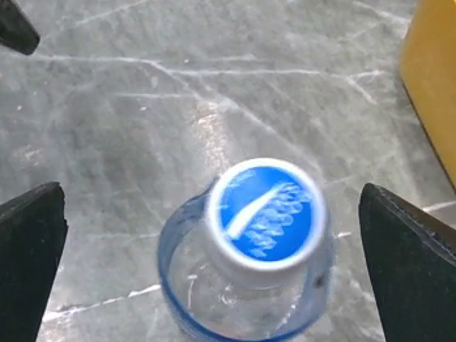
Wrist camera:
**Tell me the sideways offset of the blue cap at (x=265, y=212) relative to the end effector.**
Right 1.4 cm.

